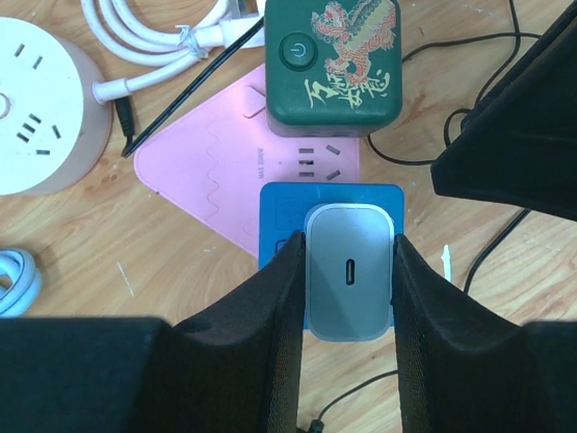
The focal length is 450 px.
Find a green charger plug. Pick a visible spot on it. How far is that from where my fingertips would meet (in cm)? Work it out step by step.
Where the fingertips would meet: pixel (353, 244), depth ~ 14.9 cm
Green charger plug: pixel (333, 43), depth ~ 17.9 cm
Forward = object depth - fingertip depth = 17.9 - 14.9 = 3.0 cm
Right of the fingertips ~ -0.8 cm
Down from the fingertips ~ -7.6 cm
Total distance = sqrt(forward**2 + right**2 + down**2) = sqrt(3.0**2 + (-0.8)**2 + (-7.6)**2) = 8.2 cm
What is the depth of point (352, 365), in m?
0.270
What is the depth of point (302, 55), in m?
0.178
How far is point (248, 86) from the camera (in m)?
0.230
